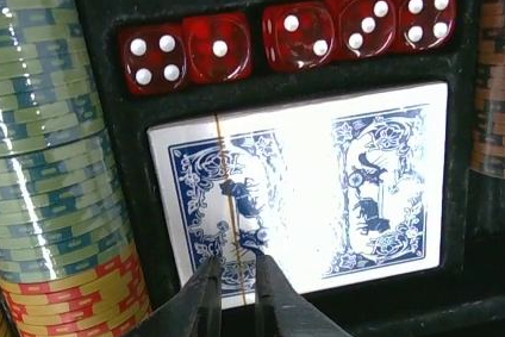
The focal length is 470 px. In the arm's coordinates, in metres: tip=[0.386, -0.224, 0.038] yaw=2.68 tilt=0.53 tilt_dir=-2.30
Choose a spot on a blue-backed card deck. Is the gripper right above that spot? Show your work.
Blue-backed card deck: at (326, 186)
Going straight down, the gripper lands at: (236, 268)
Error right in the image ≈ 0.028 m
Error up in the image ≈ 0.026 m
Image right, in the arm's axes = (cos(yaw), sin(yaw)) = (cos(2.68), sin(2.68)) = (-0.895, 0.445)
Image up, in the arm's axes = (-sin(yaw), cos(yaw)) = (-0.445, -0.895)
Move = error right × image right + error up × image up = 0.028 × (-0.895, 0.445) + 0.026 × (-0.445, -0.895) = (-0.037, -0.011) m
Goal = tip + move = (0.386, -0.224) + (-0.037, -0.011) = (0.349, -0.235) m
Length of the move = √((-0.037)² + (-0.011)²) = 0.039 m
Lined up (within 0.02 m)? 0.039 ≥ 0.02, so no
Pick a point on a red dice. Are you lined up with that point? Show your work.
Red dice: at (298, 29)
Going straight down, the gripper lands at: (236, 268)
Error right in the image ≈ 0.018 m
Error up in the image ≈ 0.072 m
Image right, in the arm's axes = (cos(yaw), sin(yaw)) = (cos(2.68), sin(2.68)) = (-0.895, 0.445)
Image up, in the arm's axes = (-sin(yaw), cos(yaw)) = (-0.445, -0.895)
Move = error right × image right + error up × image up = 0.018 × (-0.895, 0.445) + 0.072 × (-0.445, -0.895) = (-0.048, -0.056) m
Goal = tip + move = (0.386, -0.224) + (-0.048, -0.056) = (0.338, -0.280) m
Length of the move = √((-0.048)² + (-0.056)²) = 0.074 m
Lined up (within 0.02 m)? 0.074 ≥ 0.02, so no
